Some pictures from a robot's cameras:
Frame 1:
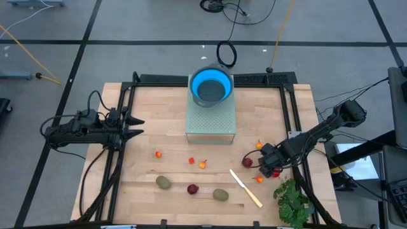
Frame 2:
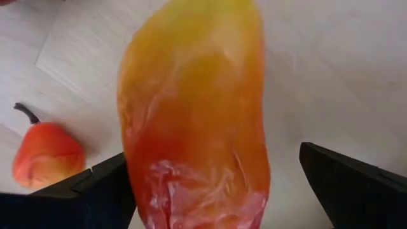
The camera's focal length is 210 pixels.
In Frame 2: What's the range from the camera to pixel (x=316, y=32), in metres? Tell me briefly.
0.092 metres or so.

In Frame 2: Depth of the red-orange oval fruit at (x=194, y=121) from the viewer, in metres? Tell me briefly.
0.065 metres, roughly.

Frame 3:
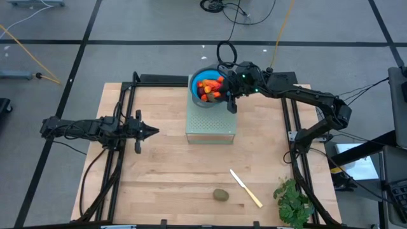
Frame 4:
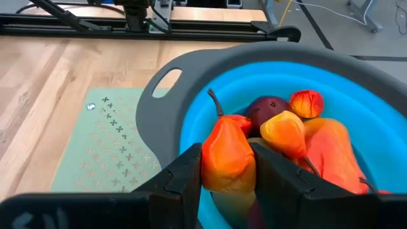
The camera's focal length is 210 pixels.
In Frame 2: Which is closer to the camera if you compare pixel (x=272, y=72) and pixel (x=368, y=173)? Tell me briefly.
Pixel (x=368, y=173), by the look of it.

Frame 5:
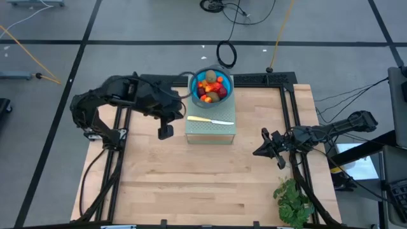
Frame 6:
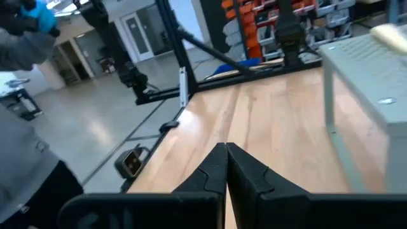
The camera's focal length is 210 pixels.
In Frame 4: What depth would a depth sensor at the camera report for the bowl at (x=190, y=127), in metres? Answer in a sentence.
It's 0.152 metres away.

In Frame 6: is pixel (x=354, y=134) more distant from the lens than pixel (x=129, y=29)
no

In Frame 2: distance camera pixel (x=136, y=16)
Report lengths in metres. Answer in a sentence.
That's 0.094 metres.

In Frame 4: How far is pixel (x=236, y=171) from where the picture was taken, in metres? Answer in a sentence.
That's 0.083 metres.

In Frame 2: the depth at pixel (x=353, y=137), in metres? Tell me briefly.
Roughly 0.113 metres from the viewpoint.

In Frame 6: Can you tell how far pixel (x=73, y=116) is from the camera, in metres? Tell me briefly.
Roughly 4.338 metres from the viewpoint.

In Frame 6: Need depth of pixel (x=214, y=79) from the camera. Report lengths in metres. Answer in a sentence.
It's roughly 0.799 metres from the lens.

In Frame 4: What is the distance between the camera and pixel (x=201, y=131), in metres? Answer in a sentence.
It's roughly 0.161 metres from the lens.

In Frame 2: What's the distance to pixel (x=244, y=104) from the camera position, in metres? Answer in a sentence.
Pixel (x=244, y=104) sits about 0.069 metres away.

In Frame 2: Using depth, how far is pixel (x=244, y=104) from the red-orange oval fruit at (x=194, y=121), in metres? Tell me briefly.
Close to 0.018 metres.

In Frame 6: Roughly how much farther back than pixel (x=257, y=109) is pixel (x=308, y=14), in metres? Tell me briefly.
Roughly 1.459 metres.

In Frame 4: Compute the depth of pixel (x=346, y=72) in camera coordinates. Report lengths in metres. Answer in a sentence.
The camera is 0.185 metres from pixel (x=346, y=72).

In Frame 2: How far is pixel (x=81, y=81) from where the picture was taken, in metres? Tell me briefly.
Looks like 0.109 metres.

